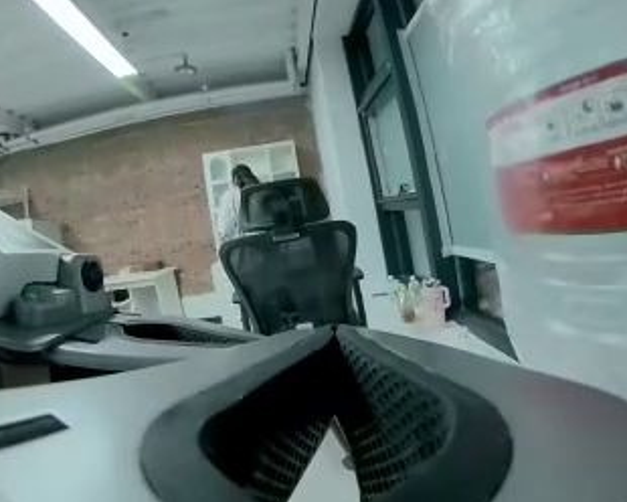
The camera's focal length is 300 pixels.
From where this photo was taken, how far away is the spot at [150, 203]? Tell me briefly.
Close to 3.49 m.
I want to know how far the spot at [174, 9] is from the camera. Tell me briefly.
Roughly 1.87 m.
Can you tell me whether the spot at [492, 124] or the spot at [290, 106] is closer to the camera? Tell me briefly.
The spot at [492, 124], by the look of it.
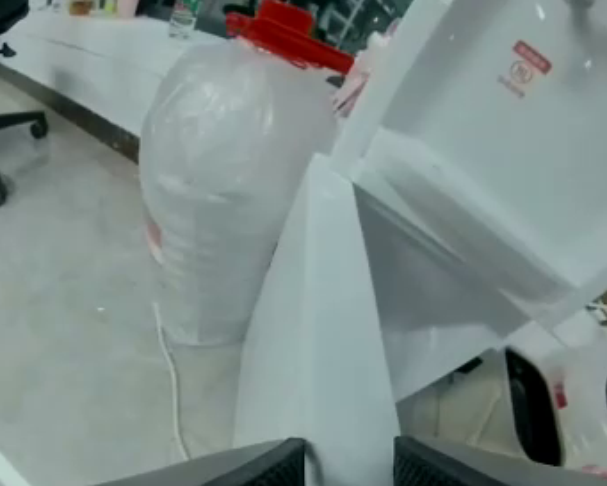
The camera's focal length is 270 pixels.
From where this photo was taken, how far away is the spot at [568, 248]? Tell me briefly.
Close to 0.19 m.
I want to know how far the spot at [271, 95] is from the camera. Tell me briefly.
Roughly 0.26 m.
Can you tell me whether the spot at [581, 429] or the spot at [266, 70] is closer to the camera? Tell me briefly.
The spot at [266, 70], by the look of it.
